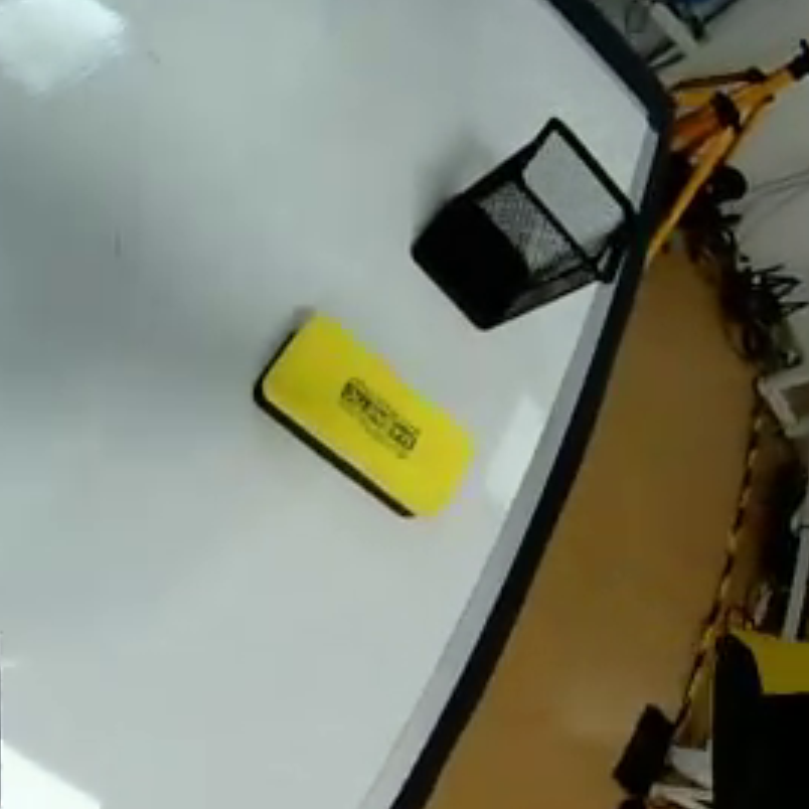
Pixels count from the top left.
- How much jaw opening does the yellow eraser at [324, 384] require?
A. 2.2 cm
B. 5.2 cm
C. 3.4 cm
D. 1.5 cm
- B.
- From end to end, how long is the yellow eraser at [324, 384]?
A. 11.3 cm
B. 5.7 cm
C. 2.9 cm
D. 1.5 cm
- A.
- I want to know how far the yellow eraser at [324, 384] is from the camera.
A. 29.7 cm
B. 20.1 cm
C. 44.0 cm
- A.
